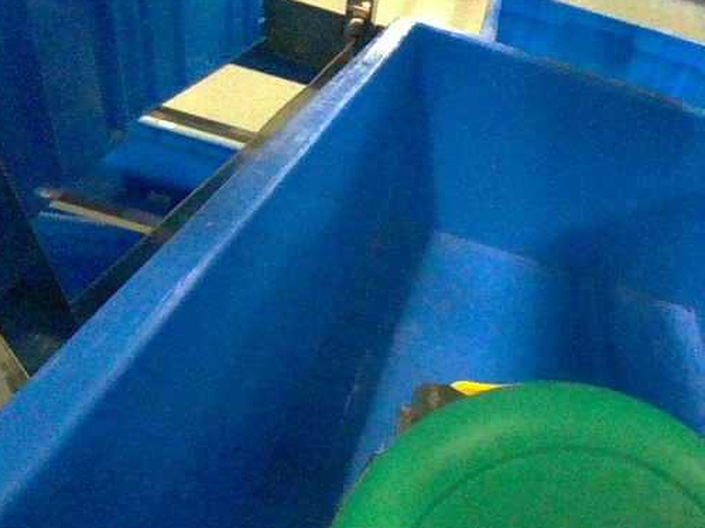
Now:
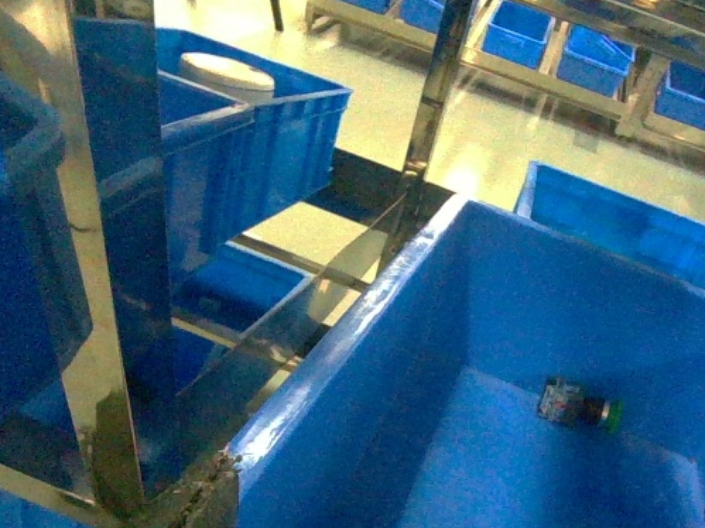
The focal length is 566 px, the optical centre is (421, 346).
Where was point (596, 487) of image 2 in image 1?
[589, 349]
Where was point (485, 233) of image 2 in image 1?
[441, 63]
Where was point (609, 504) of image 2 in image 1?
[603, 365]
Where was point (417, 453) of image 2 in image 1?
[385, 333]
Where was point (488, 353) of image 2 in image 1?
[459, 213]
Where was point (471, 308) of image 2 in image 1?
[433, 161]
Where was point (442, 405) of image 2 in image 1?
[411, 277]
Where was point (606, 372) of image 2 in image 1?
[594, 220]
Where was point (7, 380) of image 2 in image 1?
out of view
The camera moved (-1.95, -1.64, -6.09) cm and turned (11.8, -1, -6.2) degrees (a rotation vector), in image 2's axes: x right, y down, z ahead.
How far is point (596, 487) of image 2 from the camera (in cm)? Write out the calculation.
Same point in image 1: (589, 349)
Lens distortion: small
With the camera's turn undone = (589, 349) rotated by (-11.8, 1, 6.2) degrees = (597, 487)
Parallax in x = 597 - 596 = 1 px, too small to triangulate
Depth by eye ~ 50.8 cm
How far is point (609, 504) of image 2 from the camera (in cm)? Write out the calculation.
Same point in image 1: (603, 365)
Lens distortion: small
With the camera's turn undone = (603, 365) rotated by (-11.8, 1, 6.2) degrees = (610, 506)
Parallax in y = 506 - 504 = 2 px, too small to triangulate
Depth by eye ~ 49.4 cm
